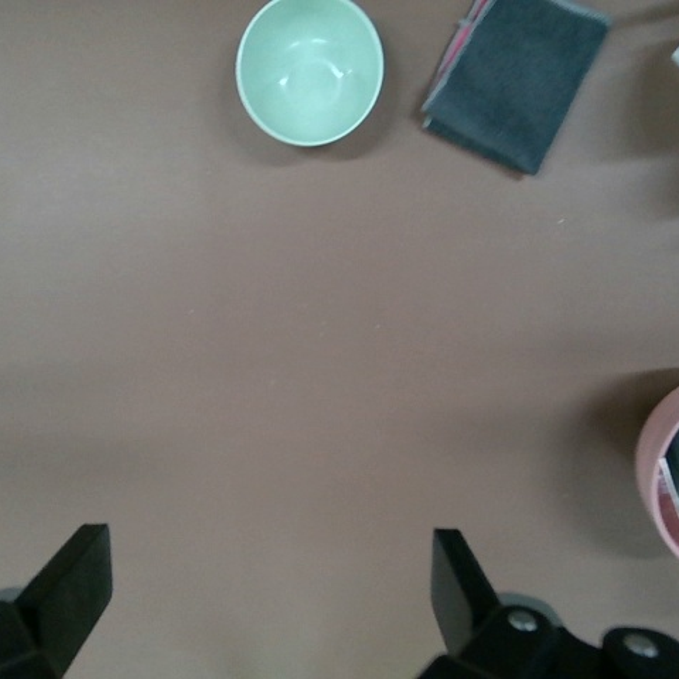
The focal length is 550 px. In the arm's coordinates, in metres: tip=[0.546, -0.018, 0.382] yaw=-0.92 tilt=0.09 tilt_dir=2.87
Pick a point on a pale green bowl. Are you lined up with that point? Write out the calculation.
Pale green bowl: pixel (310, 71)
Spot straight below the gripper: (323, 337)
Error right in the picture ≈ -0.008 m
Error up in the picture ≈ 0.242 m
Picture right, in the arm's axes = (cos(yaw), sin(yaw)) = (cos(-0.92), sin(-0.92)) = (0.606, -0.796)
Picture up, in the arm's axes = (-sin(yaw), cos(yaw)) = (0.796, 0.606)
Move = error right * picture right + error up * picture up = -0.008 * (0.606, -0.796) + 0.242 * (0.796, 0.606) = (0.188, 0.153) m
New position = tip + move = (0.546, -0.018) + (0.188, 0.153) = (0.734, 0.135) m
Distance to move = sqrt(0.188^2 + 0.153^2) = 0.242 m
Lined up (within 0.02 m)? 0.242 >= 0.02, so no
